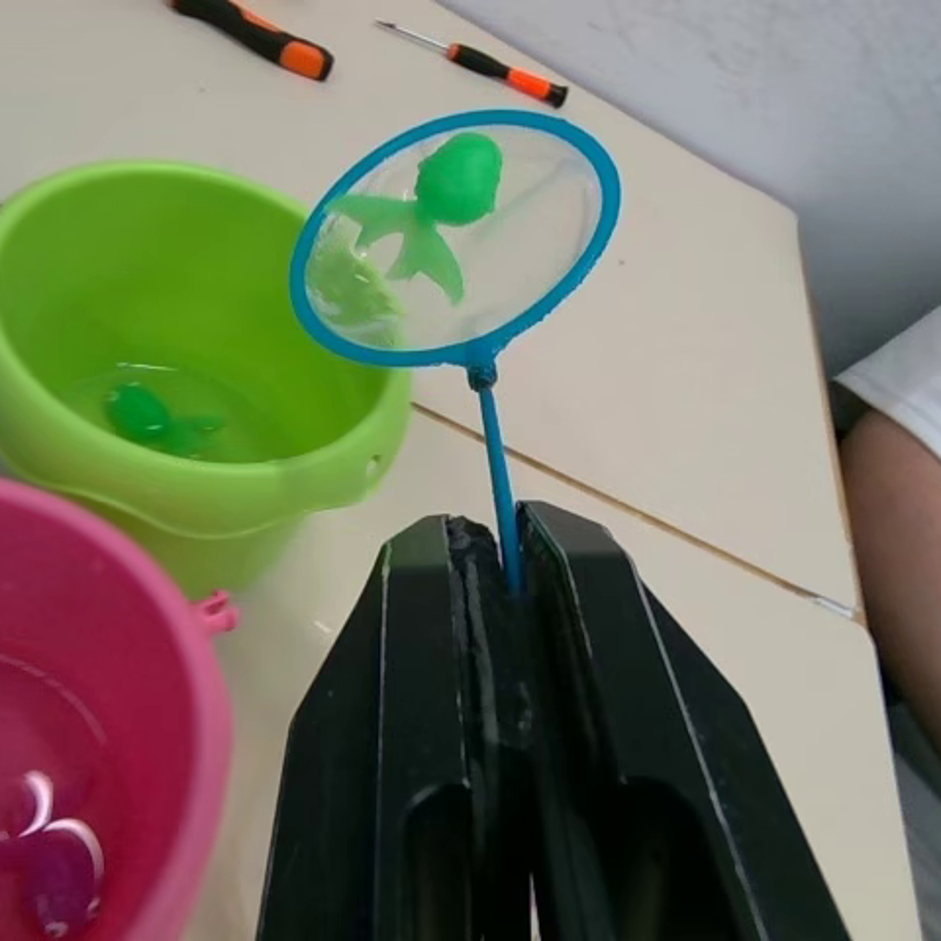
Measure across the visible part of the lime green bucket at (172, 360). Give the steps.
Physical size ≈ 10.9 cm
Opposite edges: (40, 182), (293, 524)
Size in the image = √((293 - 40)² + (524 - 182)²) = 425 px
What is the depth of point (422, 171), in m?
0.181
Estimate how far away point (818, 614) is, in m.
0.367
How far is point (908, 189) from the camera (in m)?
0.647
